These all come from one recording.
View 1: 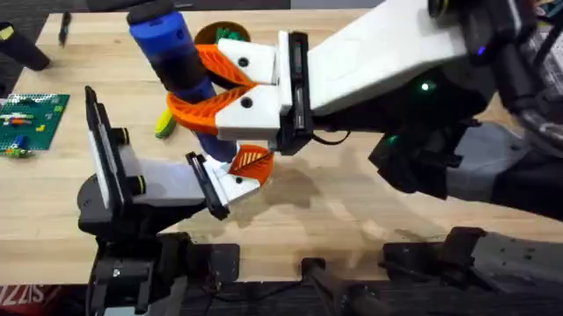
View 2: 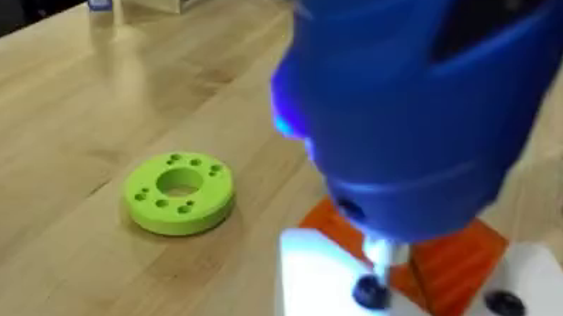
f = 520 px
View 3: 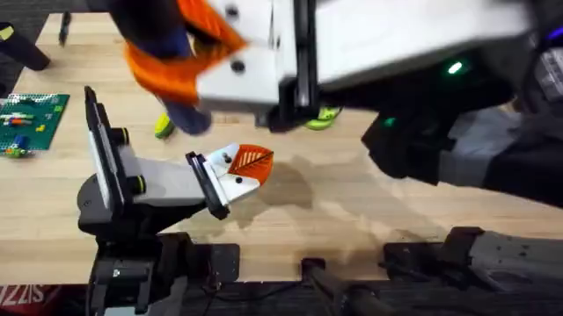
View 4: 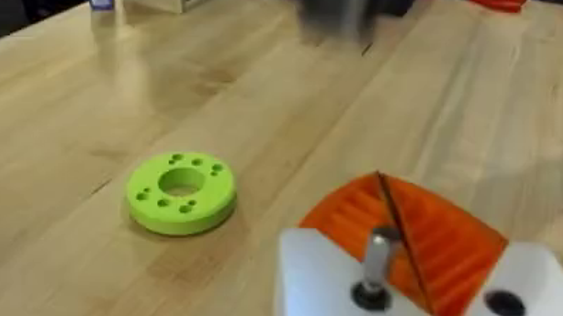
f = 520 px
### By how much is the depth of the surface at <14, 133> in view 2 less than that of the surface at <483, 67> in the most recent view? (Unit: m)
0.184 m.

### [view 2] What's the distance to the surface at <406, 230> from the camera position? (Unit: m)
Approximately 0.125 m.

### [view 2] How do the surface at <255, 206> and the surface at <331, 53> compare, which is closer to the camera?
The surface at <331, 53>.

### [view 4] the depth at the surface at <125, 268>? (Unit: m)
Approximately 0.366 m.

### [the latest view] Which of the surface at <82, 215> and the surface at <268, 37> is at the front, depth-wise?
The surface at <82, 215>.

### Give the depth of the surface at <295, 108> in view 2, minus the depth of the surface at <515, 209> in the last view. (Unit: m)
-0.333 m.

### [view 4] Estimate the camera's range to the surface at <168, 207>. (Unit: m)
Approximately 0.392 m.

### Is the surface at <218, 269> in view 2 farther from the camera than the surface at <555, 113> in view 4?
Nope.

